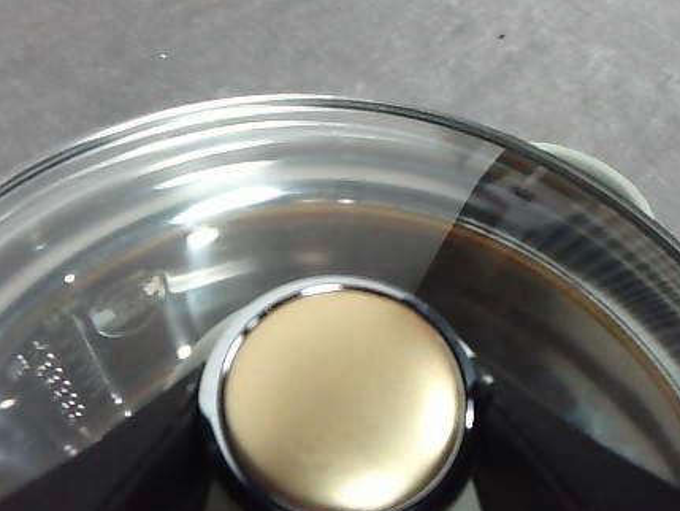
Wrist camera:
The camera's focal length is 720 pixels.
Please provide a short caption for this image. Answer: Glass lid with a golden knob
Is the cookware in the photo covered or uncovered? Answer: Covered
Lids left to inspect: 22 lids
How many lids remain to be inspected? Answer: There are 22 lids left to inspect.
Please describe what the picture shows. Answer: The picture shows a close view of a transparent, round lid with a shiny cream-gold knob, resting on cookware on a grey surface.
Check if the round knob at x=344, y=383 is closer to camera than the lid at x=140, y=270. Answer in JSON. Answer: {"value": true}
